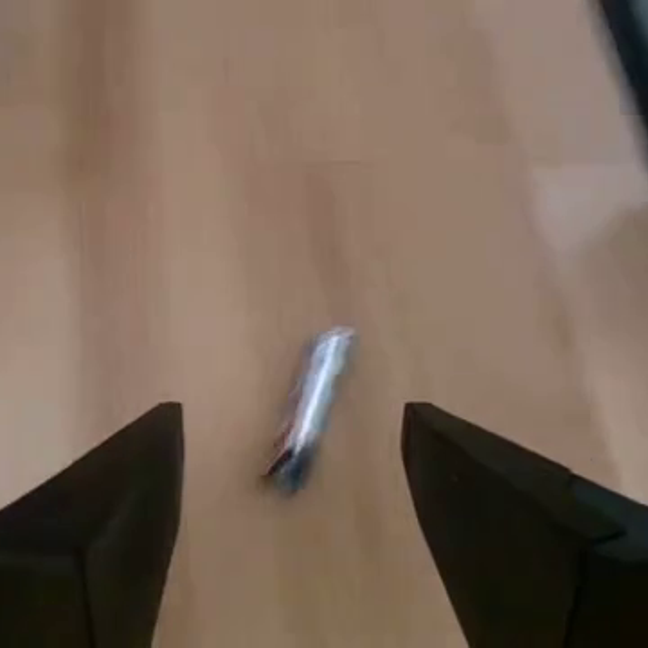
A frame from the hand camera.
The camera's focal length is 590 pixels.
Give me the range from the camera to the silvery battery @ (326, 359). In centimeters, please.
Roughly 14.6 cm.
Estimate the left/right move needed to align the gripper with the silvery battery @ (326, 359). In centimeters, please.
Right: 0.9 cm.
